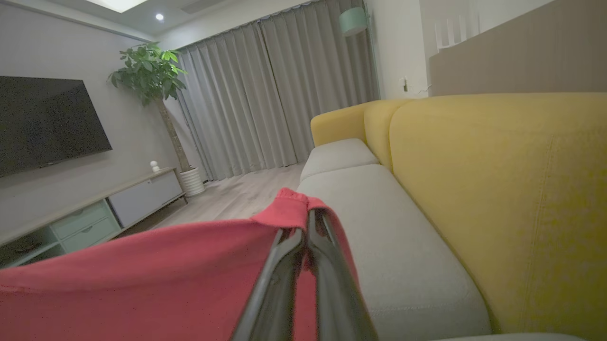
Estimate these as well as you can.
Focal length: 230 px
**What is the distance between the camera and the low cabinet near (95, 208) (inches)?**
73.8 inches

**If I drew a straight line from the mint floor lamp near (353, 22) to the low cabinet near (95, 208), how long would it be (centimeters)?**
306.6 centimeters

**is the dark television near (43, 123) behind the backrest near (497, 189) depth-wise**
yes

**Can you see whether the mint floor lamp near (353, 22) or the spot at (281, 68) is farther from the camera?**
the spot at (281, 68)

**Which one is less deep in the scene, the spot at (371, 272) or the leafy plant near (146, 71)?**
the spot at (371, 272)

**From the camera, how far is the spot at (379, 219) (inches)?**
30.8 inches

